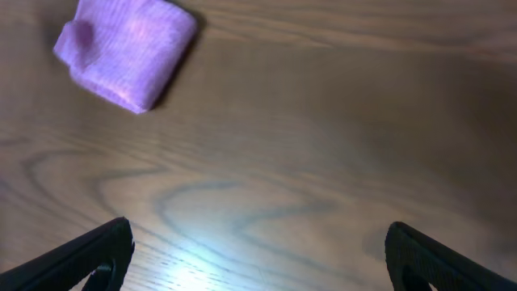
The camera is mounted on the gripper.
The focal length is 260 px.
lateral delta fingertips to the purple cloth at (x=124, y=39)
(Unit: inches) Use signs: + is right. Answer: -6.6
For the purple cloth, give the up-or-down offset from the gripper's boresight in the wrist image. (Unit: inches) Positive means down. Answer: -2.2
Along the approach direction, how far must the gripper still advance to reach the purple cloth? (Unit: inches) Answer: 11.0
